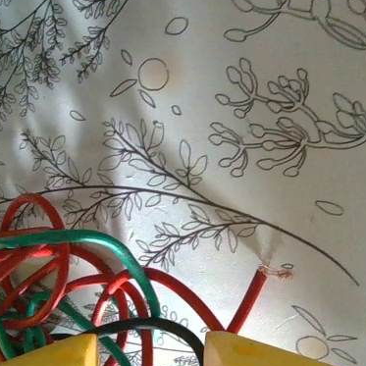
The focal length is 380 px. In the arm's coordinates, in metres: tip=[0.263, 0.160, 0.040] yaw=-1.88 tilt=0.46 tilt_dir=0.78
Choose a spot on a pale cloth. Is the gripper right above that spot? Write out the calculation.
Pale cloth: at (301, 118)
Where the gripper would land: (169, 326)
Offset right in the picture: about 0.030 m
Offset up in the picture: about 0.055 m
Picture right, in the arm's axes = (cos(yaw), sin(yaw)) = (cos(-1.88), sin(-1.88)) = (-0.304, -0.953)
Picture up, in the arm's axes = (-sin(yaw), cos(yaw)) = (0.953, -0.304)
Move = offset right * picture right + offset up * picture up = 0.030 * (-0.304, -0.953) + 0.055 * (0.953, -0.304) = (0.043, -0.045) m
Target = tip + move = (0.263, 0.160) + (0.043, -0.045) = (0.306, 0.115) m
Length of the move = sqrt(0.043^2 + (-0.045)^2) = 0.062 m
Lined up (within 0.02 m)? 0.062 >= 0.02, so no
